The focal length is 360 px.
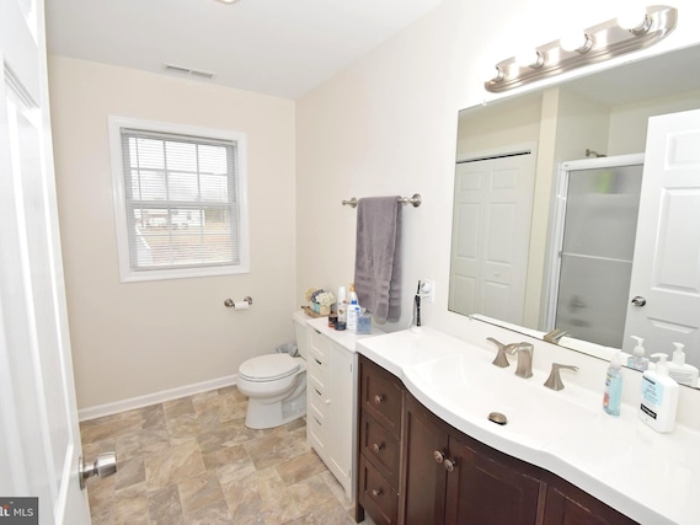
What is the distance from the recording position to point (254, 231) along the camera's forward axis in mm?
3112

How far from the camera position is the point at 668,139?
42.8 inches

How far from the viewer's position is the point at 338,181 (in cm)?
260

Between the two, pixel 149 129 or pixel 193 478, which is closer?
pixel 193 478

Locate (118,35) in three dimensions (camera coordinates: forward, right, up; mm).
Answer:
(2049, -1334, 1311)

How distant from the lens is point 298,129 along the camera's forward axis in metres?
3.14

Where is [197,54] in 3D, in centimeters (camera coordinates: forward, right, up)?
(229, -98, 134)

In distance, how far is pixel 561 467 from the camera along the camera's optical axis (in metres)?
0.88

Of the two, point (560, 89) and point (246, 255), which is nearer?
point (560, 89)

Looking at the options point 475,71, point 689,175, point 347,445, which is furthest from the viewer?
point 347,445

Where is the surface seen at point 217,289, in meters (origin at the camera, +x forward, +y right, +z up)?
(3.01, -1.12, -0.23)

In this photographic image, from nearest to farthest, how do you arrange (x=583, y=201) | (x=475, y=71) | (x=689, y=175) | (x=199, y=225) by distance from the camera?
1. (x=689, y=175)
2. (x=583, y=201)
3. (x=475, y=71)
4. (x=199, y=225)

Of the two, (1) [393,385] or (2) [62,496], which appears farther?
(1) [393,385]

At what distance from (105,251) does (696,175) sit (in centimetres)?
316

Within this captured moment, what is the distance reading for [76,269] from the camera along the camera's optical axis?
248 cm

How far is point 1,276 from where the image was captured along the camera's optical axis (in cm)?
36

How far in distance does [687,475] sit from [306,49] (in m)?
2.51

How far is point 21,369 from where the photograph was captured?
1.37 ft

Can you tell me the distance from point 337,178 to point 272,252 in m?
1.01

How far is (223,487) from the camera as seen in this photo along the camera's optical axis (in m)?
2.01

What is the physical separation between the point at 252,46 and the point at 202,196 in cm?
123

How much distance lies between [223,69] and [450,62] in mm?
1643

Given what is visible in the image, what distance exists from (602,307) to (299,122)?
2.66m
